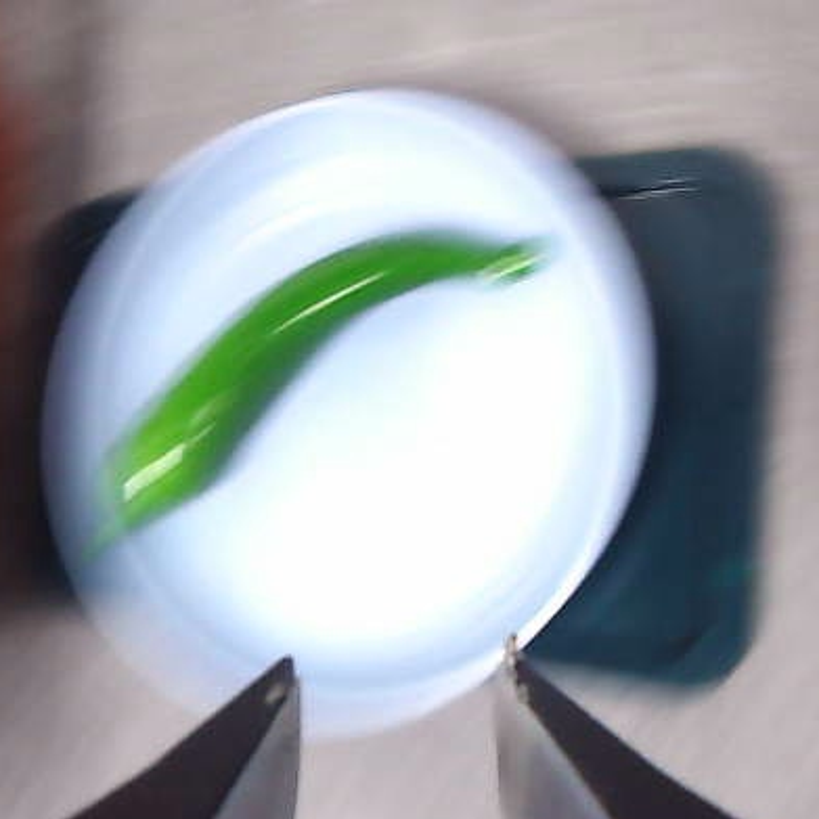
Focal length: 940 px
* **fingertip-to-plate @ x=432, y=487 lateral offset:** right 10 mm
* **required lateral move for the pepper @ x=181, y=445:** left
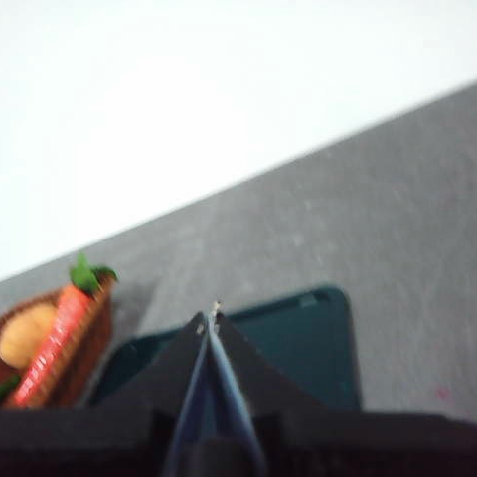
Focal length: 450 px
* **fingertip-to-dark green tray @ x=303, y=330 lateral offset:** right 85 mm
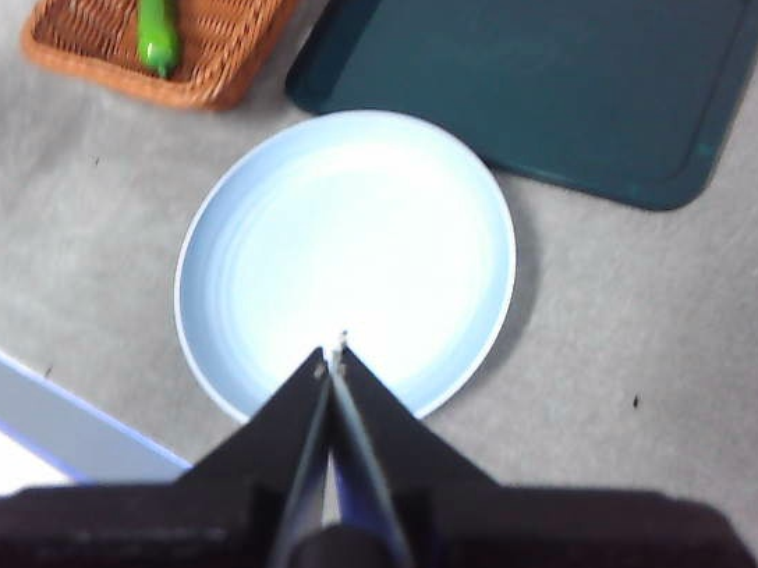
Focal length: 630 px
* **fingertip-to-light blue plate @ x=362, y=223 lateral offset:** right 19 mm
